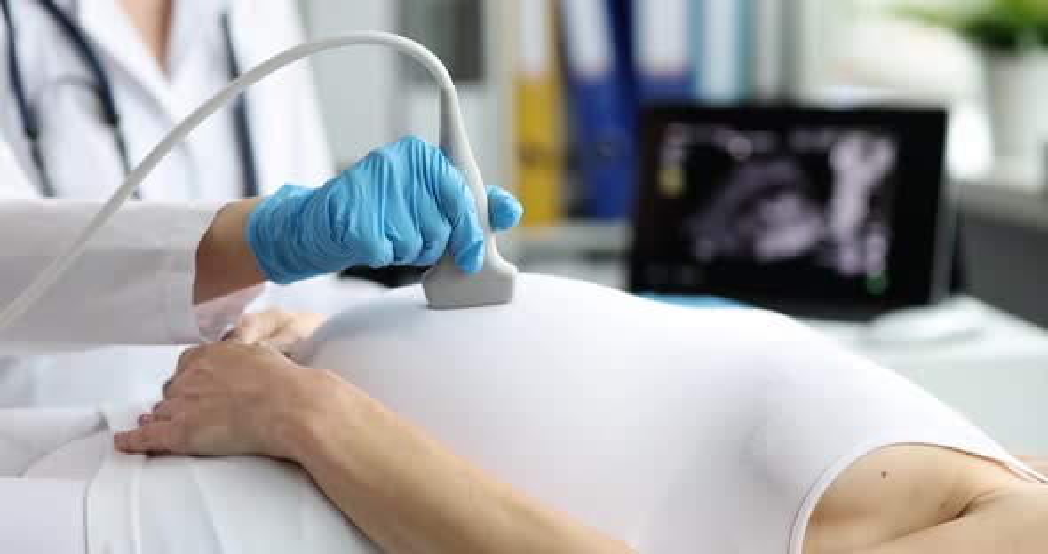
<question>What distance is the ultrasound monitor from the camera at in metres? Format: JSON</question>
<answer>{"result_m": 1.84}</answer>
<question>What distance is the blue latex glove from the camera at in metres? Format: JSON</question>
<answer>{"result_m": 1.05}</answer>
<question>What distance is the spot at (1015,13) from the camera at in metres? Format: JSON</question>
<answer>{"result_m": 2.31}</answer>
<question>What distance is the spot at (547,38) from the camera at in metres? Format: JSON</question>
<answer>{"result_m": 2.27}</answer>
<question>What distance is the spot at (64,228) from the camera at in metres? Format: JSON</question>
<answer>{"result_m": 1.14}</answer>
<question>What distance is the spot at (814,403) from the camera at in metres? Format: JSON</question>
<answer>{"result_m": 1.07}</answer>
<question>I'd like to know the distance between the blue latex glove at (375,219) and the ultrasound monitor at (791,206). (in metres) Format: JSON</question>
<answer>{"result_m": 0.87}</answer>
